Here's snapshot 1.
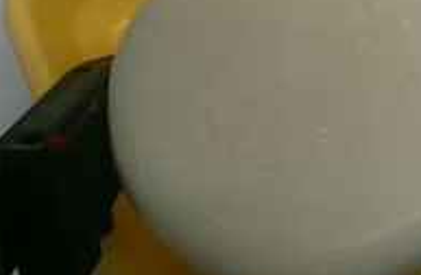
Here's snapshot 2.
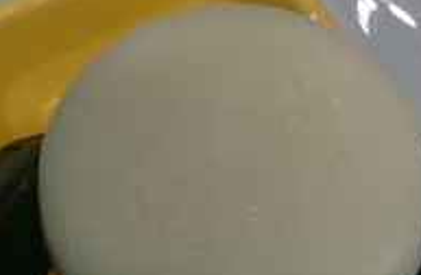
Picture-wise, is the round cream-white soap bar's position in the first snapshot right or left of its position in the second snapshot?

right

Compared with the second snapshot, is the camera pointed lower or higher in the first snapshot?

lower

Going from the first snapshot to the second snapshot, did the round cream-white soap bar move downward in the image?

yes

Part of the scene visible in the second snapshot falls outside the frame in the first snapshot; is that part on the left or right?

right

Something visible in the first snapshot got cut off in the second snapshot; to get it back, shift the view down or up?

down

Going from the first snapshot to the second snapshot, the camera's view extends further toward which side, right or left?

right

